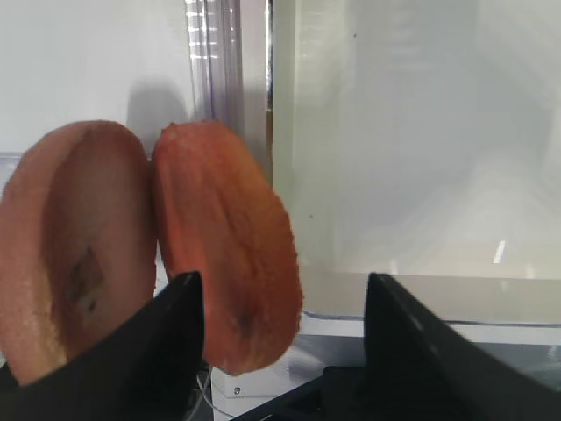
Tell me the distance from the viewpoint to the surface at column 440, row 175. No need to be exact. Answer: 196 mm.
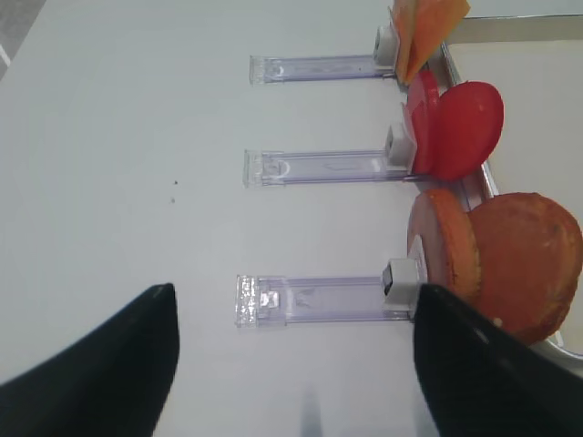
Tell me the distance from the viewpoint to the surface at column 122, row 17. No need to be exact. Answer: 559 mm.
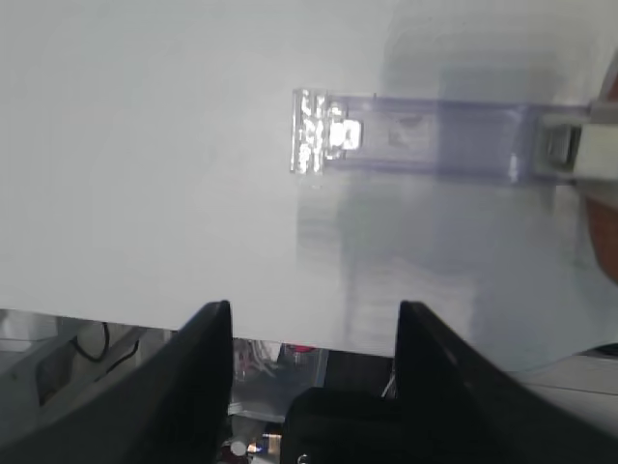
Tell me the distance from the viewpoint to the surface at column 216, row 281. No need to be exact. Answer: 247 mm.
